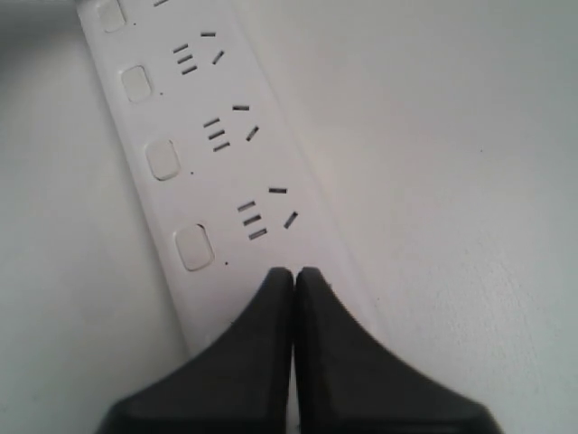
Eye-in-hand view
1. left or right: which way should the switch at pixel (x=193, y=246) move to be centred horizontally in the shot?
right
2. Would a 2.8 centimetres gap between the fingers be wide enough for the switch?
yep
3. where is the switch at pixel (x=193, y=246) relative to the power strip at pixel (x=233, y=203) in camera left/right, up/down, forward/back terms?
1.6 centimetres left; 1.7 centimetres down; 0.3 centimetres back
